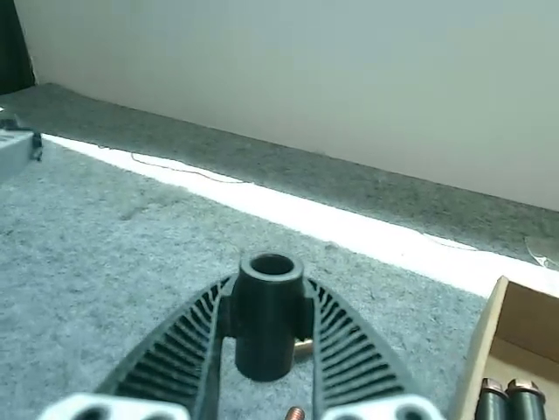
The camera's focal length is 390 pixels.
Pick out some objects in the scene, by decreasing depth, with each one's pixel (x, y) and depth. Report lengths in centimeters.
cardboard box: [516, 334]; 26.4 cm
copper bolt: [301, 348]; 25.0 cm
copper bolt: [516, 384]; 22.1 cm
copper bolt: [491, 384]; 22.0 cm

